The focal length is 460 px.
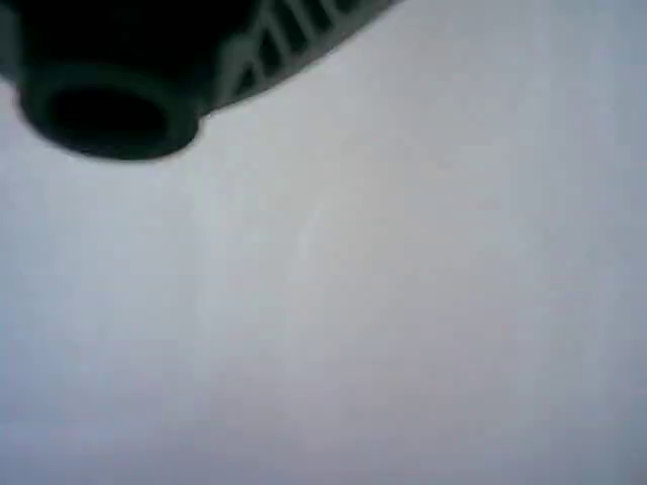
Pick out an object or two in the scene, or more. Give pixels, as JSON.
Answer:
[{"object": "dark sleeve", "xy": [106, 117]}]

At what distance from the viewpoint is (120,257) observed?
234mm

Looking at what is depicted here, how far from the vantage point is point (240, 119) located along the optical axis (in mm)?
217

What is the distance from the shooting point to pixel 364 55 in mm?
207
